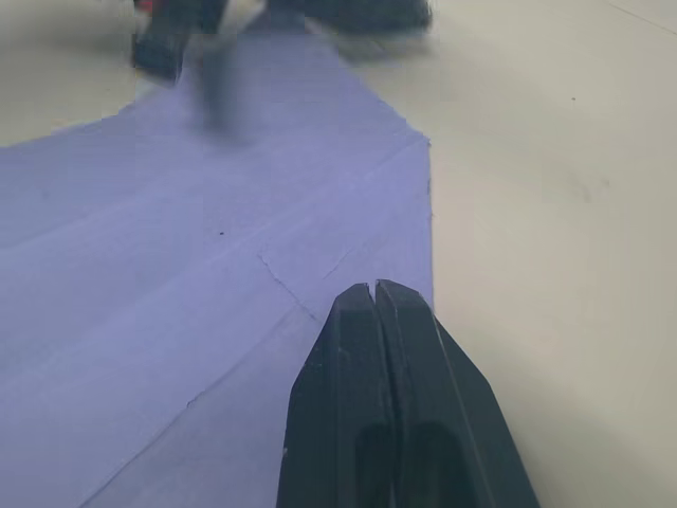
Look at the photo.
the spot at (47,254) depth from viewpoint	10.2 centimeters
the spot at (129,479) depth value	7.7 centimeters
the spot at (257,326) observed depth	9.9 centimeters
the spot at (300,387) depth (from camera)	6.6 centimeters
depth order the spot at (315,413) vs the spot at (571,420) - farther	the spot at (571,420)
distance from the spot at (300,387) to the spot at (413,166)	8.6 centimeters
